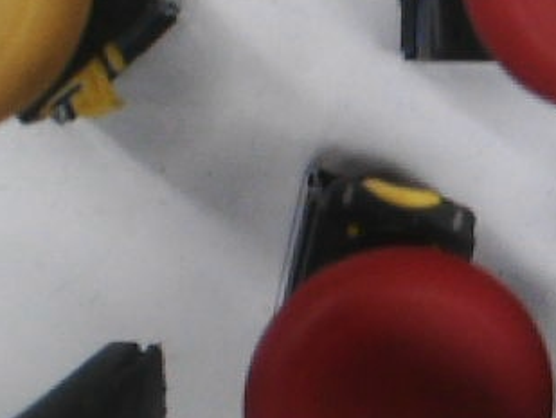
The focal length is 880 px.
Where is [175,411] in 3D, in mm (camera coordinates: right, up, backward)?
(-21, -42, -187)

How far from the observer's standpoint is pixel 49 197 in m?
0.180

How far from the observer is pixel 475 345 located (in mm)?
104

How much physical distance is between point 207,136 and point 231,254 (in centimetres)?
2.5

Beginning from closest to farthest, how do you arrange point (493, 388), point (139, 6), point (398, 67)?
point (493, 388), point (139, 6), point (398, 67)

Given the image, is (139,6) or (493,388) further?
(139,6)

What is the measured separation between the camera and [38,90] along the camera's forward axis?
4.11 inches

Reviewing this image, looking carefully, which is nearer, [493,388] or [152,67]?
[493,388]

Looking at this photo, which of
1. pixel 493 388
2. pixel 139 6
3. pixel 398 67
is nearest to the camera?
pixel 493 388

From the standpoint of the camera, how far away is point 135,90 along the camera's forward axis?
0.578ft

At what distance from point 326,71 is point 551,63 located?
80mm

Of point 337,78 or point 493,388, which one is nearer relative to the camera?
point 493,388

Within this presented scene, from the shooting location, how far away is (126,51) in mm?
148

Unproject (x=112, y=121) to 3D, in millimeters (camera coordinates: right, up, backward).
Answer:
(-32, 17, -177)

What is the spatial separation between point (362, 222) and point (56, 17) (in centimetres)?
7.2

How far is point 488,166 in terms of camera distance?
0.178 meters

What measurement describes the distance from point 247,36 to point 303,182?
0.031m

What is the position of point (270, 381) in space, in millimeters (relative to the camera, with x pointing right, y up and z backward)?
(-1, -21, -108)

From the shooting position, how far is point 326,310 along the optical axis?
0.346 feet

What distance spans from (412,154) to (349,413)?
8.1 centimetres

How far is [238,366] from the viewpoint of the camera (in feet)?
0.609

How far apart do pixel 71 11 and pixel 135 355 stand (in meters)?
0.044

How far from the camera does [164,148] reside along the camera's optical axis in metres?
0.178
